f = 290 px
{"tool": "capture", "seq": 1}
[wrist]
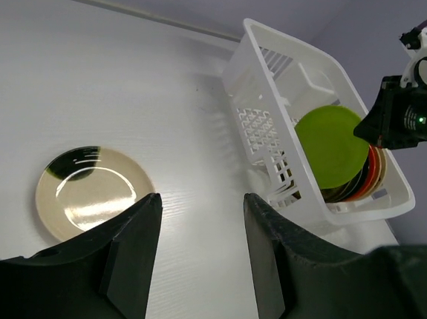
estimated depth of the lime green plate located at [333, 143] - 0.508 m
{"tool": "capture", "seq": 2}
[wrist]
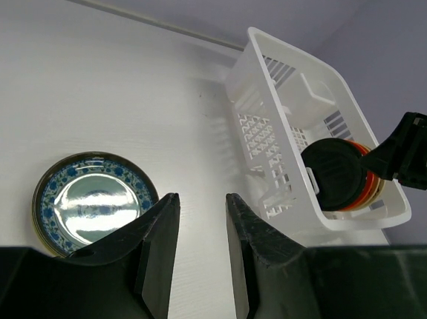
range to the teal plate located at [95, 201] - 0.378 m
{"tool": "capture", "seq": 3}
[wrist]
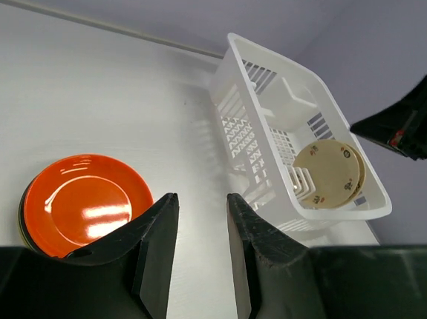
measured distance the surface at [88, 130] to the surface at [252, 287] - 0.455 m
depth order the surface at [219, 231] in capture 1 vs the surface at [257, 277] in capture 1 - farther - the surface at [219, 231] in capture 1
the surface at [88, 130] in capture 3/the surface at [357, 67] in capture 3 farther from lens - the surface at [357, 67] in capture 3
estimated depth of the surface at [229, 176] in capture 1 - 0.532 m
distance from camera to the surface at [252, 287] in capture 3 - 0.062 m
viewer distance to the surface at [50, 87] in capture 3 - 0.466 m
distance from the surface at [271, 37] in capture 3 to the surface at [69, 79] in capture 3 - 0.617 m
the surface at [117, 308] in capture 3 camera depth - 0.060 m
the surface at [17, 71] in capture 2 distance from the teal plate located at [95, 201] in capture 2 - 0.228 m
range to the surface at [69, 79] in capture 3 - 0.496 m
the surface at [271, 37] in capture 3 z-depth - 0.881 m
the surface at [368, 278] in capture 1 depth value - 0.037 m
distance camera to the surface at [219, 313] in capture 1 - 0.393 m
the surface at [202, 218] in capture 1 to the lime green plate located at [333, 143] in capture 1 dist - 0.263 m
